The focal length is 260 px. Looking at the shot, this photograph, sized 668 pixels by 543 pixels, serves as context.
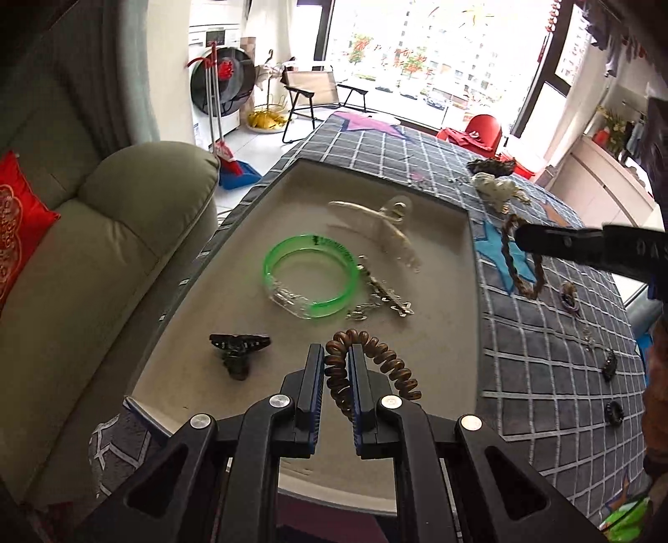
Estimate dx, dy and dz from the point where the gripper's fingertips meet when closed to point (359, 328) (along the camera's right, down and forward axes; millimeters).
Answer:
(18, -3, 60)

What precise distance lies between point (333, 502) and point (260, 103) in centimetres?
228.1

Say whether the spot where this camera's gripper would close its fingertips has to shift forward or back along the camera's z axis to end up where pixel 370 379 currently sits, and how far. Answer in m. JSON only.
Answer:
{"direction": "back", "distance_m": 0.034}

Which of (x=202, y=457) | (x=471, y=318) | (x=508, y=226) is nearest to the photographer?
(x=202, y=457)

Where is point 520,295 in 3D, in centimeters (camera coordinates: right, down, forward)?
(21.4, 1.1, 24.5)

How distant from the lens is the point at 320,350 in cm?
11.6

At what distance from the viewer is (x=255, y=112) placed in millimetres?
1633

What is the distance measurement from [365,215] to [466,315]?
0.420ft

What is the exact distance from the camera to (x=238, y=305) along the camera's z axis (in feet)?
0.612

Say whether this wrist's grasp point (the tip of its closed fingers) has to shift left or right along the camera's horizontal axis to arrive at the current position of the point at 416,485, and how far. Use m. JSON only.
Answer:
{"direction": "right", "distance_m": 0.019}

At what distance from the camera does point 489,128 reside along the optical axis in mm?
1328

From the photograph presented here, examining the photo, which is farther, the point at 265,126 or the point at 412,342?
the point at 265,126

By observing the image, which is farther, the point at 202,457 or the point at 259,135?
the point at 259,135

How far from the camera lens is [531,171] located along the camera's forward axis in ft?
4.726

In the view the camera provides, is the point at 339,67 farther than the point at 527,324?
Yes

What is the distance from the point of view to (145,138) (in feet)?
1.771

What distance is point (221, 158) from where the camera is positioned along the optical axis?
1058 millimetres

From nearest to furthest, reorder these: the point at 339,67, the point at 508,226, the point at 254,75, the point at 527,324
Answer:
the point at 508,226 → the point at 527,324 → the point at 254,75 → the point at 339,67

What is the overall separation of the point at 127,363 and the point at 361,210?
1.571ft

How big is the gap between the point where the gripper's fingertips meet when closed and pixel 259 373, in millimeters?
64

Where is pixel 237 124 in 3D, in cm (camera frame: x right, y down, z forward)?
(-76.7, -125.2, 161.2)

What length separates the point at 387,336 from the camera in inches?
7.51

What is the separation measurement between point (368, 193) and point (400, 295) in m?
0.130

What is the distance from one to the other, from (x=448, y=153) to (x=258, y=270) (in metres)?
0.493

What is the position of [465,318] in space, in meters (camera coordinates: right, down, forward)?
(0.111, 0.028, 0.201)

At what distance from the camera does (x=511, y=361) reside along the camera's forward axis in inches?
7.57

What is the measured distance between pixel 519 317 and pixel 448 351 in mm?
114
